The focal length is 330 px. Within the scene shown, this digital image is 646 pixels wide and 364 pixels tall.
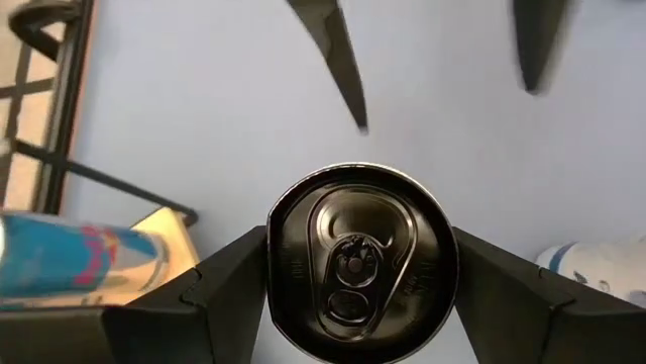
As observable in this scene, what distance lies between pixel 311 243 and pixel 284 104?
31.4 cm

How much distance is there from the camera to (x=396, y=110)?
371 mm

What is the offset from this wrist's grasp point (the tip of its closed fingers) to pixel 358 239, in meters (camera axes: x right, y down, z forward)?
(-0.001, -0.004, -0.016)

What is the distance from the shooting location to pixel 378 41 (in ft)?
1.306

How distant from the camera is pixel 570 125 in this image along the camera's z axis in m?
0.328

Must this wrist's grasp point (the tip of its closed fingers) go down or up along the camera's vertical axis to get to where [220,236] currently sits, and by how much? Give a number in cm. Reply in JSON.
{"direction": "down", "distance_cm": 3.6}

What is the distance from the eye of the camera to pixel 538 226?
0.999 feet

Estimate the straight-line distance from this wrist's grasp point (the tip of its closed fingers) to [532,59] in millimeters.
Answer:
124

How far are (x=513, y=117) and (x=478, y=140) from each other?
4.3cm

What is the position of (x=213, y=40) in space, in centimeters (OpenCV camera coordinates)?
(-14.9, -19.1, 42.9)

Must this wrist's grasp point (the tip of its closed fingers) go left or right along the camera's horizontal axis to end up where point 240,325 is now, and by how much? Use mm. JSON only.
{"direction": "left", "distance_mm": 30}

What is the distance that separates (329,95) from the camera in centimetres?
38.2

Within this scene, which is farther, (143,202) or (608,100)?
(143,202)

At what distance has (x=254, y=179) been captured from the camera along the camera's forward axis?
0.368 metres

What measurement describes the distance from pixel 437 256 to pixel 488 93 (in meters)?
0.323

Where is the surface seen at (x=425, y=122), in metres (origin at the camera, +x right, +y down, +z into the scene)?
(0.110, -0.069, 0.361)

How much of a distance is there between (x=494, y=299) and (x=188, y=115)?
40.3 cm

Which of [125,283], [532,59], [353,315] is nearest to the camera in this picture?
[353,315]

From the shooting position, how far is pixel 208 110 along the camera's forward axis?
39.9 cm

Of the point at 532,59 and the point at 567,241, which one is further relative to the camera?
the point at 567,241

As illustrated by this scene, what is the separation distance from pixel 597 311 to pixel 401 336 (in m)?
0.050

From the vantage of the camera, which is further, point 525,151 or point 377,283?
point 525,151

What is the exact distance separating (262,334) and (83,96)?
0.395 metres

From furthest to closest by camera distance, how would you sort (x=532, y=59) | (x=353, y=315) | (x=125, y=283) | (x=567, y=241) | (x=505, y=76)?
(x=505, y=76) > (x=567, y=241) > (x=125, y=283) > (x=532, y=59) > (x=353, y=315)

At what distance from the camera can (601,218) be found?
29.7 centimetres

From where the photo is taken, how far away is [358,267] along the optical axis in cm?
9.1

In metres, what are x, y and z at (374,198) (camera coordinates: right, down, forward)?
(0.014, 0.004, 0.096)
